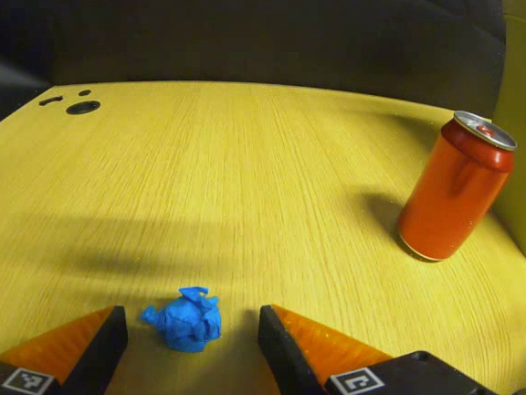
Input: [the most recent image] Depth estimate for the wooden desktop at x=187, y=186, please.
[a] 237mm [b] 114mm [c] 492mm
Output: a
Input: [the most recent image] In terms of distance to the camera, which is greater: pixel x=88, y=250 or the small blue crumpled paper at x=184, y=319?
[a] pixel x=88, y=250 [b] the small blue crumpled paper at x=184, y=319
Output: a
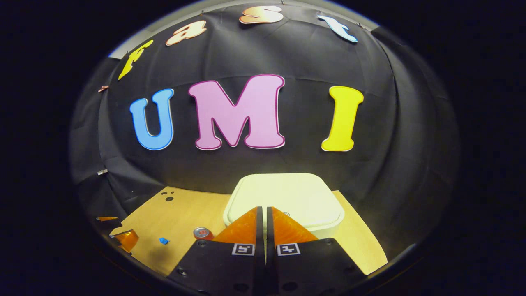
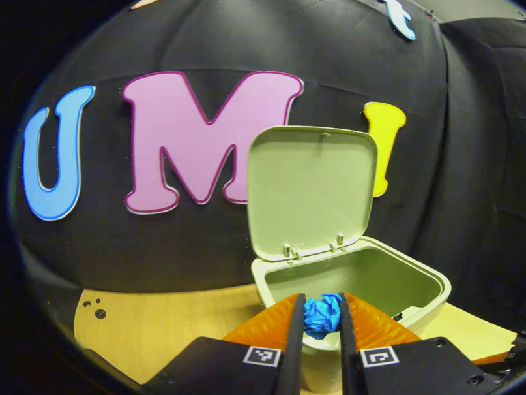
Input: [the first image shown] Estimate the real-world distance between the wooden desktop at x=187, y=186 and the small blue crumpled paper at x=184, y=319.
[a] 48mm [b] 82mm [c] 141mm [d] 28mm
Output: c
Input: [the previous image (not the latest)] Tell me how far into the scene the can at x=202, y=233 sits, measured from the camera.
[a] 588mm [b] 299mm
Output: b
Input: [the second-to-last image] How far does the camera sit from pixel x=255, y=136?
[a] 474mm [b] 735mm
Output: a
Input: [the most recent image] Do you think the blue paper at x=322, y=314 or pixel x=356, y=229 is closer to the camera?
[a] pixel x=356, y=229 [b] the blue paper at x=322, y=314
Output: b
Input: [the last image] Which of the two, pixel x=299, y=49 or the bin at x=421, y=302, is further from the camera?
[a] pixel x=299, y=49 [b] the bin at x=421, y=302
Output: a
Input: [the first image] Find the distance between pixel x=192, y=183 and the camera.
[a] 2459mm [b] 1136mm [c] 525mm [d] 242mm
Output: d
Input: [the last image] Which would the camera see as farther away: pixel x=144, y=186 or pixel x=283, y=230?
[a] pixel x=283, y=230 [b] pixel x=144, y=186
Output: b
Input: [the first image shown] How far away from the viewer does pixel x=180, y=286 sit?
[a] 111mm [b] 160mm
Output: b
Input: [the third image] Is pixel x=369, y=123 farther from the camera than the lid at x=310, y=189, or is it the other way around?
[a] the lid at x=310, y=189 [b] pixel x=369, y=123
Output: b
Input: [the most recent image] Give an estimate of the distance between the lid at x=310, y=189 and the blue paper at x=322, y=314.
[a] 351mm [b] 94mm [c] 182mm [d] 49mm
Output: c
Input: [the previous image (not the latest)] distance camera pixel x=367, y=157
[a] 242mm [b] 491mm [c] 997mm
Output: b
